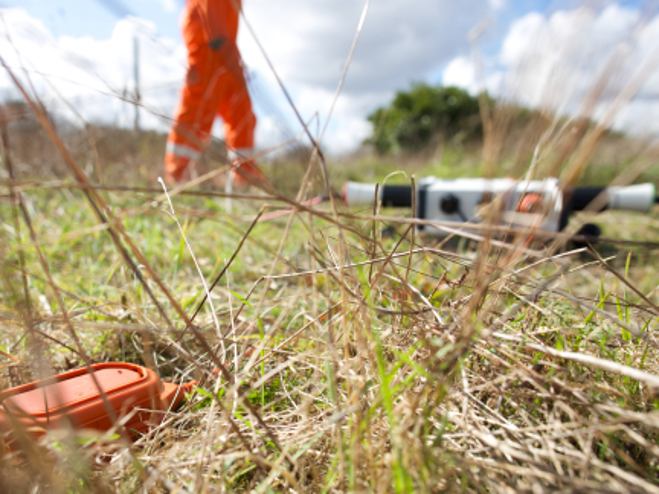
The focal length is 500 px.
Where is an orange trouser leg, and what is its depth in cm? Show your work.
Pixel: (192, 119)
Edges: (173, 180), (209, 63)
Size in the image = sqrt((209 - 173)^2 + (180 - 63)^2) = 122 px
Physical size: about 65.0 cm
Distance = focal length * physical size / size in the image = 500 * 65.0 / 122 = 266.4 cm
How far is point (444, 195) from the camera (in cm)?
202.8
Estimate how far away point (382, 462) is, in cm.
83.7
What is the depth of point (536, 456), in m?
0.837
